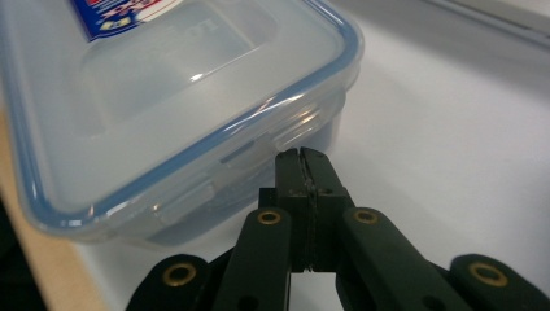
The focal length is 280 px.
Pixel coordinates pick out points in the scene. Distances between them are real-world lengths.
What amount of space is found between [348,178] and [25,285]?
183 mm

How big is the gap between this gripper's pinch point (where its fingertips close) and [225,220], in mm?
54

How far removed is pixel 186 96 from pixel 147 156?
1.85 inches

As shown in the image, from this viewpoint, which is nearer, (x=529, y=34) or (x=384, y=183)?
(x=384, y=183)

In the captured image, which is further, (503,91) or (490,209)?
(503,91)

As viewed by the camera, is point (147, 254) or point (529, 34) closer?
point (147, 254)

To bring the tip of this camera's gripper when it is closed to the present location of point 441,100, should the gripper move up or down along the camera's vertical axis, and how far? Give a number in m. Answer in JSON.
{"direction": "up", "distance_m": 0.040}

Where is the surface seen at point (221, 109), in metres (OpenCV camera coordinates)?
(-0.033, -0.030, 0.179)

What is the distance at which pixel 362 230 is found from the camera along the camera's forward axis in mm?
68

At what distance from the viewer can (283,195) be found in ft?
0.266

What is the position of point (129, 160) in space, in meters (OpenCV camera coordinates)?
(-0.087, 0.002, 0.169)

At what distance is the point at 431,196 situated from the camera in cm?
13.6

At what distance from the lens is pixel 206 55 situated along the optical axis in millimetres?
202

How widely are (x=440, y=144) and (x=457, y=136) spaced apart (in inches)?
0.41

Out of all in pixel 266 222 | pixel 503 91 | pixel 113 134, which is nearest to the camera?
pixel 266 222

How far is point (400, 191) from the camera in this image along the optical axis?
139 mm

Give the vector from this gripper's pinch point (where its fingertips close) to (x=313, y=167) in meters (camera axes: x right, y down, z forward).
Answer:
(0.004, -0.004, -0.016)

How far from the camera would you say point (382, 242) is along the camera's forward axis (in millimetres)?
63

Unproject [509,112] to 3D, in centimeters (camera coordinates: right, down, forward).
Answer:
(12.7, -2.4, 15.0)

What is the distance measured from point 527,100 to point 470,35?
55 millimetres

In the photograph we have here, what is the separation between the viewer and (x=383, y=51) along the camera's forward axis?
18.3 cm

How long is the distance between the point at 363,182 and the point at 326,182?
0.064 m

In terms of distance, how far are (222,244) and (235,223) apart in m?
0.014

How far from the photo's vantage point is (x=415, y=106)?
16.0cm

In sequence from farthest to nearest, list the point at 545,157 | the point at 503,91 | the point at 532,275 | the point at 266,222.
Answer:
the point at 503,91 > the point at 545,157 > the point at 532,275 > the point at 266,222

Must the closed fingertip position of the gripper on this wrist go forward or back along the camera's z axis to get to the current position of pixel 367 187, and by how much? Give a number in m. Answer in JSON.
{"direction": "forward", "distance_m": 0.030}

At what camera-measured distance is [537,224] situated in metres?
0.123
